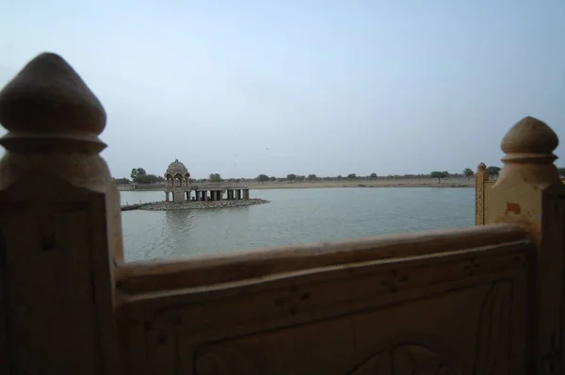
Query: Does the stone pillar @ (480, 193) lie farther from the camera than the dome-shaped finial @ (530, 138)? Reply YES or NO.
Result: YES
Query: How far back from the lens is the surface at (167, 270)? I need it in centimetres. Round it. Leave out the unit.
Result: 86
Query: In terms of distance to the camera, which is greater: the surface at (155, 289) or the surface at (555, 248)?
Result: surface at (555, 248)
